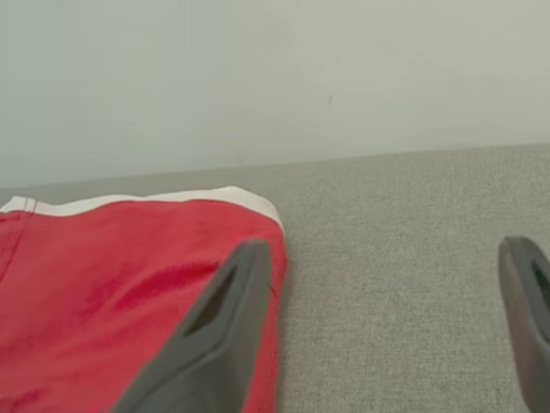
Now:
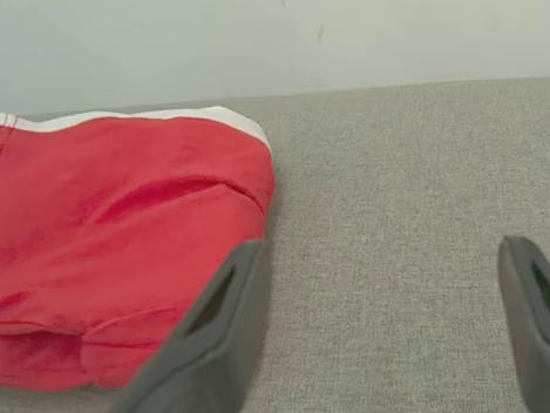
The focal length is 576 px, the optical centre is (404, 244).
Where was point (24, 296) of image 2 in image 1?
[42, 392]
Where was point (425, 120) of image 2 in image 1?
[433, 192]
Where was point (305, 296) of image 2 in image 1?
[318, 382]
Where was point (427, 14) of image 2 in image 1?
[432, 80]
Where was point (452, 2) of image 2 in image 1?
[456, 69]
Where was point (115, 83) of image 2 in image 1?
[129, 150]
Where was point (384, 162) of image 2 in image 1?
[393, 237]
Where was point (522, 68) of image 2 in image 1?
[526, 130]
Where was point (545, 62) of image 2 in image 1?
[549, 124]
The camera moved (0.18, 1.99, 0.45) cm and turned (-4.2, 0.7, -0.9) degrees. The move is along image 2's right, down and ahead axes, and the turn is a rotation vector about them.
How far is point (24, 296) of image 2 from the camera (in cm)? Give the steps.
Same point in image 1: (42, 392)
Lens distortion: small
Without the rotation = (42, 392) rotated by (4.2, -0.7, 0.9) degrees = (36, 343)
Shift in y = 343 - 296 = 47 px
Pixels from centre = 343 - 244 = 99 px
Depth = (focal length × move down - pixels from centre × move ahead) / shift = (576 × 1.99 - 99 × 0.45) / 47 = (1146.24 - 44.55) / 47 = 1101.69 / 47 = 23.4 cm
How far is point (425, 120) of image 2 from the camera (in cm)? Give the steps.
Same point in image 1: (433, 192)
Lens distortion: small
Without the rotation = (433, 192) rotated by (4.2, -0.7, 0.9) degrees = (427, 150)
Shift in y = 150 - 120 = 30 px
Pixels from centre = 150 - 244 = -94 px
Depth = (focal length × move down - pixels from centre × move ahead) / shift = (576 × 1.99 - (-94) × 0.45) / 30 = (1146.24 - (-42.3)) / 30 = 1188.54 / 30 = 39.6 cm
